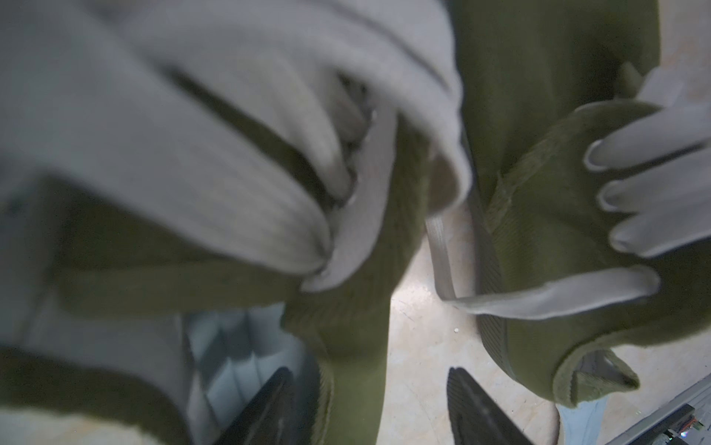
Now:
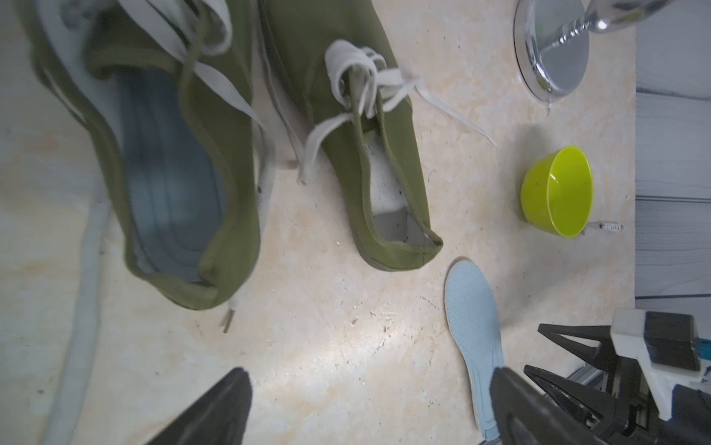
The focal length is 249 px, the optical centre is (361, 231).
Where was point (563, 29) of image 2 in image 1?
out of view
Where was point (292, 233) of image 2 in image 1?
[404, 328]
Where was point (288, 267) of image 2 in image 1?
[393, 368]
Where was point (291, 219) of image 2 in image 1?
[405, 312]
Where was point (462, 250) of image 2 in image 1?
hidden
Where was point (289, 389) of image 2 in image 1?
out of view
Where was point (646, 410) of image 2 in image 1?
out of view
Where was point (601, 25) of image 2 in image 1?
out of view
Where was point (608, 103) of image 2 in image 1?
out of view
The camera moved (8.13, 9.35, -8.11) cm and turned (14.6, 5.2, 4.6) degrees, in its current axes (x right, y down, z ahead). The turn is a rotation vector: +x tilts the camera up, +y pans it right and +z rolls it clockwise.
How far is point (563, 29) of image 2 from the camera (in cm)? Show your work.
Match in image 1: out of view, so can't triangulate
Depth by eye ≈ 34.1 cm
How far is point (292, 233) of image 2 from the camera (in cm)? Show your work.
Match in image 1: (404, 328)
Lens distortion: small, but non-square pixels can throw off triangulation
Depth by eye ≈ 22.4 cm
